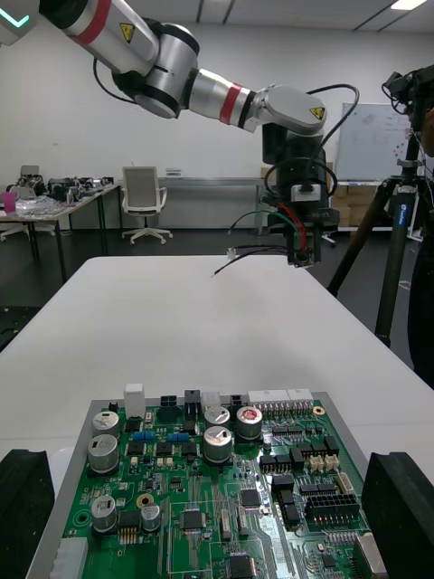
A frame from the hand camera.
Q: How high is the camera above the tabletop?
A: The camera is at 31.9 cm.
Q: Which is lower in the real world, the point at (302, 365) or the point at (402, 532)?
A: The point at (302, 365) is lower.
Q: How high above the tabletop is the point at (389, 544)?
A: Its height is 23.4 cm.
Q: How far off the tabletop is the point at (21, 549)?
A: Its height is 23.5 cm.
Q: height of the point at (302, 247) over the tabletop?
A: It's 19.8 cm up.
